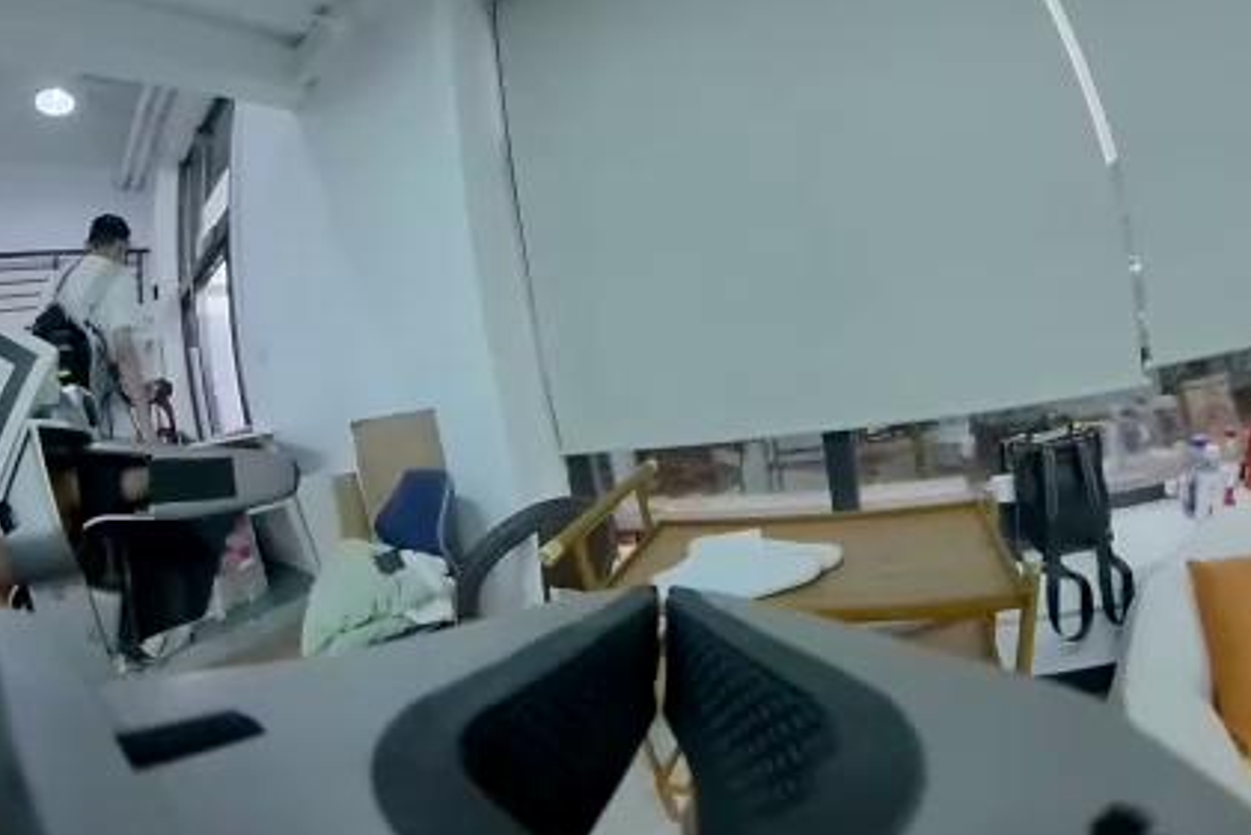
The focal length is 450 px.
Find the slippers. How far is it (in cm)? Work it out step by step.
Location: (753, 566)
Edges: (678, 564), (839, 564)
Apparent size = 839 - 678 = 161 px
True size ≈ 26.8 cm
Distance from the camera = focal length × true size / apparent size = 450 × 26.8 / 161 = 74.9 cm
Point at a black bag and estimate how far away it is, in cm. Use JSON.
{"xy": [1056, 494], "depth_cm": 83.4}
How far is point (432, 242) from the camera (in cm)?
142.0
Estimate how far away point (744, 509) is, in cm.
157.9
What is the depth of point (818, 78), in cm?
105.9
